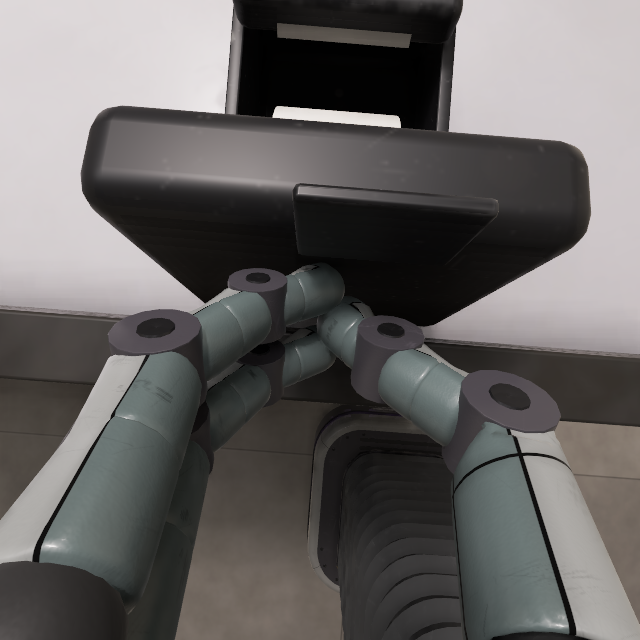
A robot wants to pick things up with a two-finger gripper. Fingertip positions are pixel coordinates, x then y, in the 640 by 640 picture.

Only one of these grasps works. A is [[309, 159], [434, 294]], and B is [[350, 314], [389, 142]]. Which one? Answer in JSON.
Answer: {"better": "B", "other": "slips"}

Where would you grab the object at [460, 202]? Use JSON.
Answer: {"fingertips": [[381, 279], [385, 170]]}

